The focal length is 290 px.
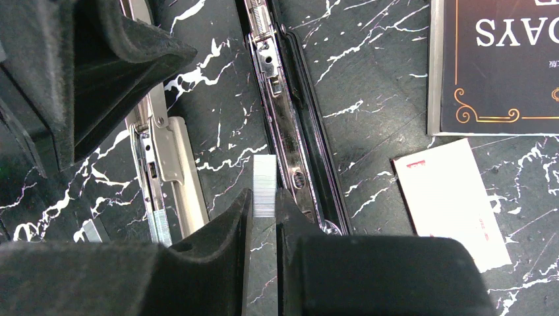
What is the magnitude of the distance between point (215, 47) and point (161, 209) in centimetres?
12.0

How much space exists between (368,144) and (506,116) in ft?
0.224

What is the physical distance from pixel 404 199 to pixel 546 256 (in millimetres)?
74

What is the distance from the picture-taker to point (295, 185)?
161 millimetres

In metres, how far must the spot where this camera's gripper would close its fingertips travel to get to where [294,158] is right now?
0.027

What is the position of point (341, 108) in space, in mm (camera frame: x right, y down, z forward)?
(39, -33, 179)

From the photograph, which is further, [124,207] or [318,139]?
[124,207]

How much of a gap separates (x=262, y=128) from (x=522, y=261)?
0.166 metres

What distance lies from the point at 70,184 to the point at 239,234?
0.237m

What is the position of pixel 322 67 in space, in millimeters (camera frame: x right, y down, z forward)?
(27, -60, 182)

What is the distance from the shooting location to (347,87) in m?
0.177

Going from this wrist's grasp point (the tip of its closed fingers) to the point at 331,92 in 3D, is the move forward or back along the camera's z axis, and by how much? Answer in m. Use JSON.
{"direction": "forward", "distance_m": 0.031}

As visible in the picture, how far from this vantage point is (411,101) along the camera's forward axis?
167 millimetres

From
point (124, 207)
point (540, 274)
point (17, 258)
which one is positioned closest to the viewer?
point (17, 258)

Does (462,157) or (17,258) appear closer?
(17,258)

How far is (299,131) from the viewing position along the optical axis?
0.163m

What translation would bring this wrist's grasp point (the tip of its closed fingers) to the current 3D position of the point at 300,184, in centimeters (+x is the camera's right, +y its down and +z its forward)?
(1.9, -0.5, 1.2)

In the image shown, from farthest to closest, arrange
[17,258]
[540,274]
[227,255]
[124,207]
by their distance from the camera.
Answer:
1. [124,207]
2. [540,274]
3. [227,255]
4. [17,258]

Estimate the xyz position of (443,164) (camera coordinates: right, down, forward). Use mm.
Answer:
(88, 2, 152)

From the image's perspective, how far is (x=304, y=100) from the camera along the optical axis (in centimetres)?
17.6

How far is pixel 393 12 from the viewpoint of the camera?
0.553 feet

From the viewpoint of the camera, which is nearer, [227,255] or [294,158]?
[227,255]

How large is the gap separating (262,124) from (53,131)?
0.129m

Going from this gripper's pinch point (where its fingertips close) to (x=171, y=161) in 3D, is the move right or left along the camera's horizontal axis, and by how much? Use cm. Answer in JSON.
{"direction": "left", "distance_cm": 6.7}

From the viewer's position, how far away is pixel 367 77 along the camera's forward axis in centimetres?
17.4

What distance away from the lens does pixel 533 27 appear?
13.7 cm

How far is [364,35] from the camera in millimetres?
174
